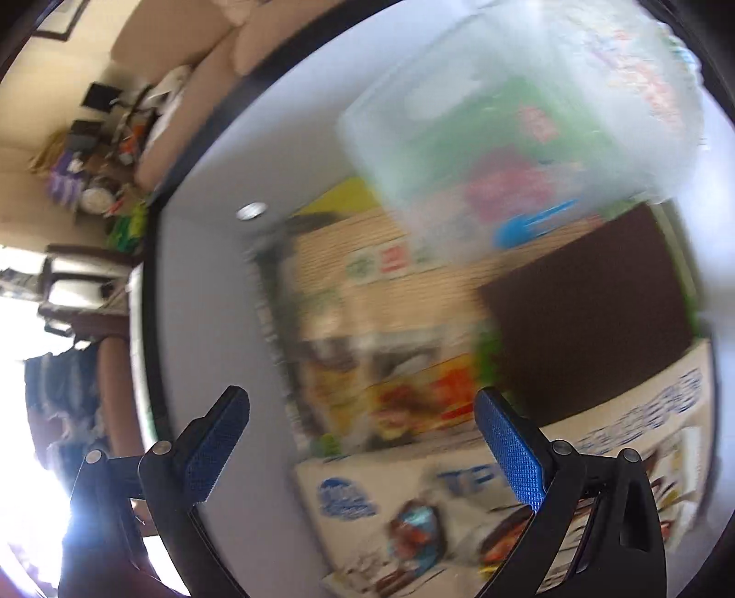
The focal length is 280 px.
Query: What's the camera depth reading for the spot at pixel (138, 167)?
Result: The camera is 77.6 centimetres from the spot at pixel (138, 167).
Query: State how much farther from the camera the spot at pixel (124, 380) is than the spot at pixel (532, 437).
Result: 68.2 centimetres farther.
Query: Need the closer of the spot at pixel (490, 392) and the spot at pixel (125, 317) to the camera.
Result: The spot at pixel (490, 392) is closer.
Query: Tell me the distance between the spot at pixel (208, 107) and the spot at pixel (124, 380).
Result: The distance is about 100.1 centimetres.
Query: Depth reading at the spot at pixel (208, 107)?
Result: Somewhere near 62.7 centimetres.
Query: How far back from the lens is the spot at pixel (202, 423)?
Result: Looks like 7.7 centimetres.
